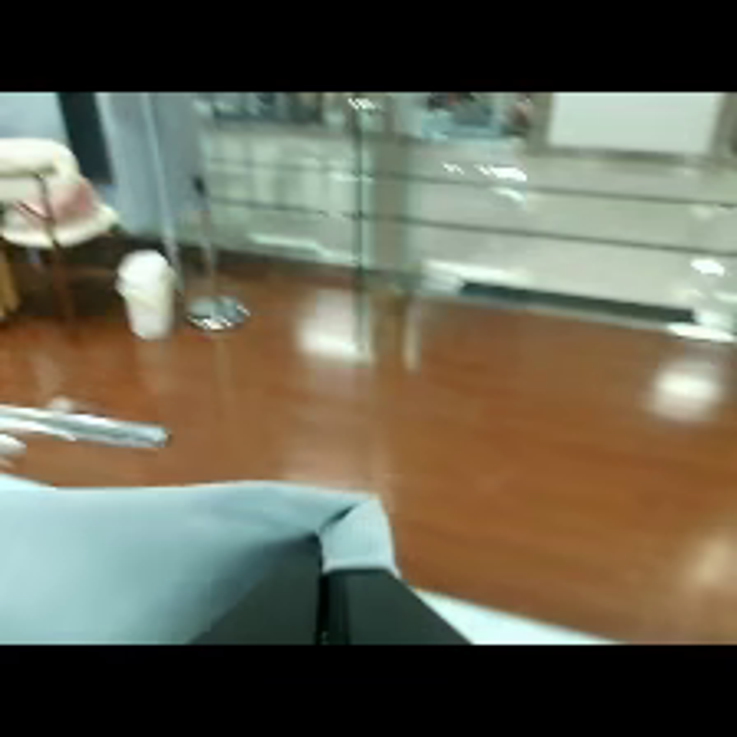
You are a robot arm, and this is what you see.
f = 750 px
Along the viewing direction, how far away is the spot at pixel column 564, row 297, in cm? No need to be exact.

Approx. 254 cm

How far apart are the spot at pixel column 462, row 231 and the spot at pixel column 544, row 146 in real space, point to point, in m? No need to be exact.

Approx. 0.40 m

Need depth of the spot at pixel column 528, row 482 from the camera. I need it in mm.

Approx. 1766 mm

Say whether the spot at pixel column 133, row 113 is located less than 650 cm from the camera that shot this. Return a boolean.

True

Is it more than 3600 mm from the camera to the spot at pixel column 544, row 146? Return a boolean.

False

